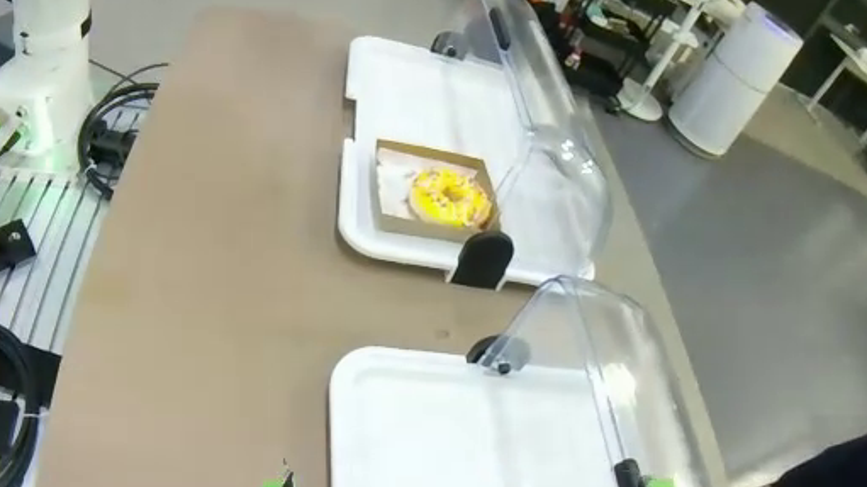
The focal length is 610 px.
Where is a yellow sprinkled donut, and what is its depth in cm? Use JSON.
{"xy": [447, 197], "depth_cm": 68.8}
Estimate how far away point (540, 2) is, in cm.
304.5
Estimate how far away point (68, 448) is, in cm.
41.3
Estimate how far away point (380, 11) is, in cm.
289.4
